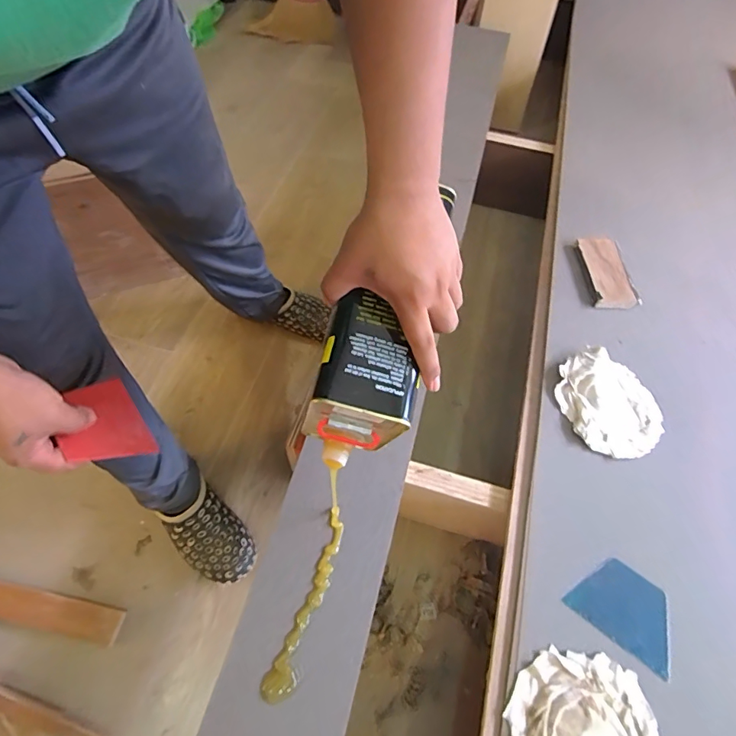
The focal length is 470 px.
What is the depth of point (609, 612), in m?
0.627
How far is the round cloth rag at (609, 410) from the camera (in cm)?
77.1
